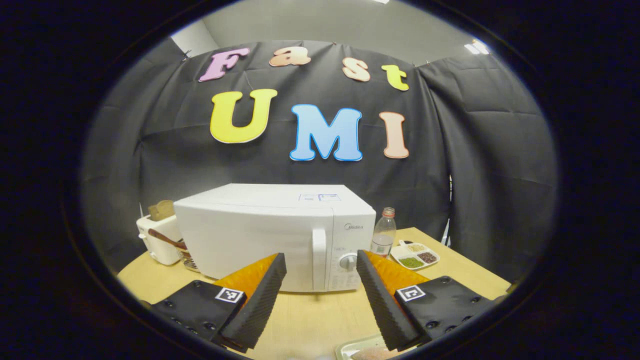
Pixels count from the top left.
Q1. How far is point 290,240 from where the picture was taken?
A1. Roughly 27cm.

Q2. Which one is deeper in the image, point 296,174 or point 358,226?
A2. Point 296,174, by depth.

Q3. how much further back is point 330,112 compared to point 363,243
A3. by 47cm

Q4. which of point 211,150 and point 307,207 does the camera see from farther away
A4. Point 211,150.

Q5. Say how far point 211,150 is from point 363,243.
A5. About 74cm, straight-line.

